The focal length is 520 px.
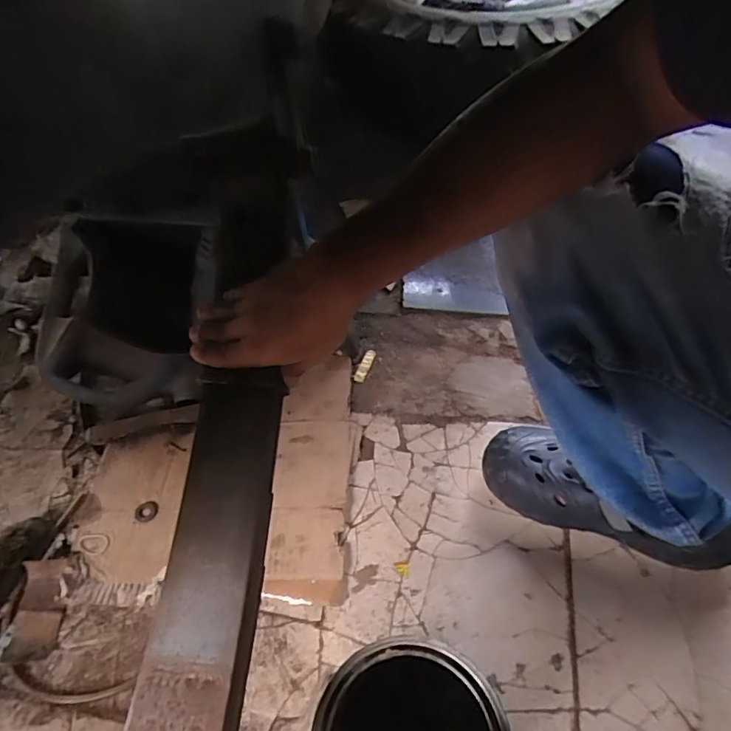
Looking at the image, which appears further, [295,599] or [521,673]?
[295,599]

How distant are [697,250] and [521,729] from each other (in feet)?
1.56

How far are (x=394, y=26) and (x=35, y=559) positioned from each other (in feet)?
3.19

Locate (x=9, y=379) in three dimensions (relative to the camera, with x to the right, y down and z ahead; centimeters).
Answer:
(-54.5, 2.2, 79.5)

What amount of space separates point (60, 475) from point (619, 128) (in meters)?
0.74

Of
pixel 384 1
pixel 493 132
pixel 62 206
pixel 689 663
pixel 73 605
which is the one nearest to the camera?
pixel 493 132

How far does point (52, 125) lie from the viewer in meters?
0.58

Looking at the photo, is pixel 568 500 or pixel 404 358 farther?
pixel 404 358

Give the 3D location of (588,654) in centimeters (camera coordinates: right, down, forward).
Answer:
(23.3, 30.1, 54.2)

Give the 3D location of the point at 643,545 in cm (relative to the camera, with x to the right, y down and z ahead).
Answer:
(30.2, 19.6, 56.6)

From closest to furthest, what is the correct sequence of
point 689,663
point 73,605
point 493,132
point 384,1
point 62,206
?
point 493,132
point 689,663
point 73,605
point 62,206
point 384,1

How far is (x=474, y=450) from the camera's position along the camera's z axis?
2.285 ft

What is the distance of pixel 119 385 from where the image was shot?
77.3cm

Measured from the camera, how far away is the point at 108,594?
23.87 inches

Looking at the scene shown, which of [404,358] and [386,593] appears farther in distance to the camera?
[404,358]

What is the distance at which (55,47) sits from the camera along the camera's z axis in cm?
46.7

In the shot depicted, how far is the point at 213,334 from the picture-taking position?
1.428 feet

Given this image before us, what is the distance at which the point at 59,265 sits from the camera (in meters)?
0.80

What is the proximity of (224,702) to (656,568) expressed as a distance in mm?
492

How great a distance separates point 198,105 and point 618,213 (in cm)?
56.9

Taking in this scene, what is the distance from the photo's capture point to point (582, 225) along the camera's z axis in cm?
33.4

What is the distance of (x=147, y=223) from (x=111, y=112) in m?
0.22

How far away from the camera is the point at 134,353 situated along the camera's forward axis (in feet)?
2.44
